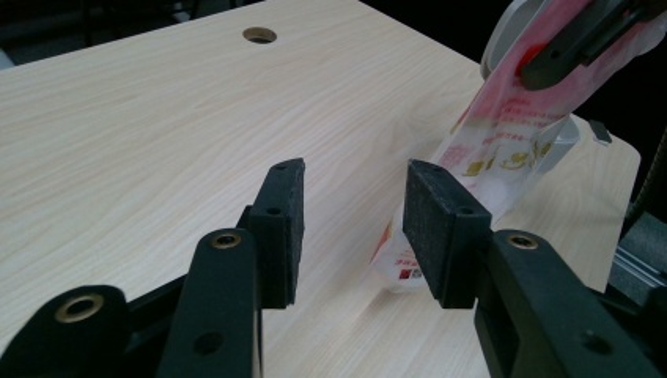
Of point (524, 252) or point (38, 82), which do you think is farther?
point (38, 82)

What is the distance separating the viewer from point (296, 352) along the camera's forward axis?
23.7 cm

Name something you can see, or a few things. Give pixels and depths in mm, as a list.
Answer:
- pouch (504, 134): 162 mm

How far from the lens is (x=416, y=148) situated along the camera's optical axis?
0.397 meters

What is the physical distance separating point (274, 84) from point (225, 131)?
105 mm

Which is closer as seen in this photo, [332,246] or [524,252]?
[524,252]

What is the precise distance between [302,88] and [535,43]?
33.0 centimetres

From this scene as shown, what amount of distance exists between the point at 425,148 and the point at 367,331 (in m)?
0.227

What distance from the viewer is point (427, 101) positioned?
0.465 m

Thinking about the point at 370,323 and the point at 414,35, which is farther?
the point at 414,35

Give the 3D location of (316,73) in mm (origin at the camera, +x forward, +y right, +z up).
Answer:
(460, -22, 156)

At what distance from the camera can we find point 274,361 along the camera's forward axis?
23.0 cm

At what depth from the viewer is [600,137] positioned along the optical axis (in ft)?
1.577

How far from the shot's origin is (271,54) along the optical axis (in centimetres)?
47.1

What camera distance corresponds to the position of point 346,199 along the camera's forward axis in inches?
13.03

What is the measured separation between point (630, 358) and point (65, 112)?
436 millimetres

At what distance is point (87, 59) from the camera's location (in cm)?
39.6

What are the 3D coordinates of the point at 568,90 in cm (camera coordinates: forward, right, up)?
(14.9, 10.3, 4.3)
